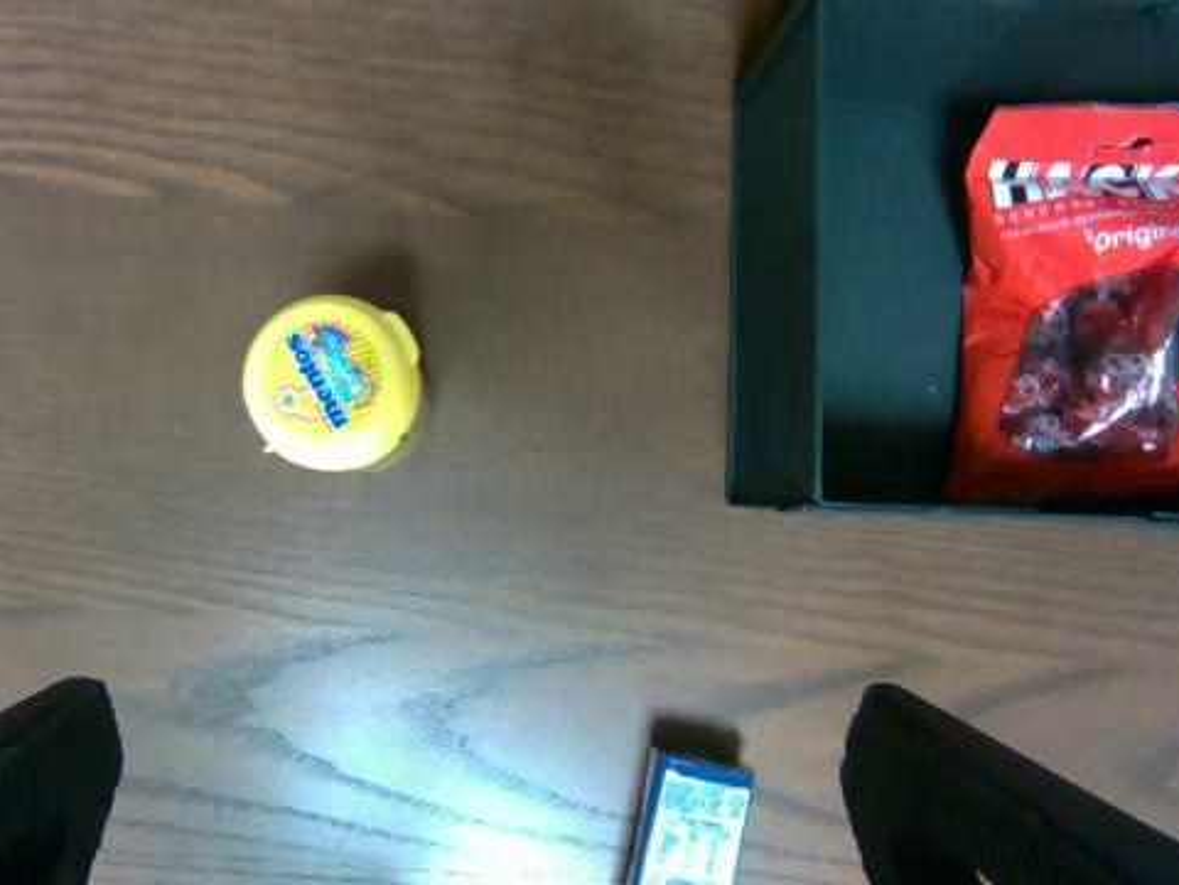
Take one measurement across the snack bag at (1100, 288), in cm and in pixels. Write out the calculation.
Physical size ≈ 14.7 cm
Edge pixels: (1100, 106), (1100, 495)
Apparent size = 495 − 106 = 389 px
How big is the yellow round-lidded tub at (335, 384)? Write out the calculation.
Physical size ≈ 5.6 cm
Edge pixels: (244, 383), (421, 383)
Apparent size = 421 − 244 = 177 px
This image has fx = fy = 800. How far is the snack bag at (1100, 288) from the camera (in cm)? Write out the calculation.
Depth = focal length × physical size ÷ apparent size = 800 × 14.7 ÷ 389 = 30.2 cm
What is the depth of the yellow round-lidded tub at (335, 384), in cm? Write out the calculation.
Depth = focal length × physical size ÷ apparent size = 800 × 5.6 ÷ 177 = 25.3 cm
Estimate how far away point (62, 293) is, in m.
0.346
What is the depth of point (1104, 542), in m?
0.339
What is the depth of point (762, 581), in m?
0.339
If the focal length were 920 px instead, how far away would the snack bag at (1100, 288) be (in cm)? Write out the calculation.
Depth = focal length × physical size ÷ apparent size = 920 × 14.7 ÷ 389 = 34.8 cm
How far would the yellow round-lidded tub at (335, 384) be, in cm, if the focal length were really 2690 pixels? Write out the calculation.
Depth = focal length × physical size ÷ apparent size = 2690 × 5.6 ÷ 177 = 85.1 cm
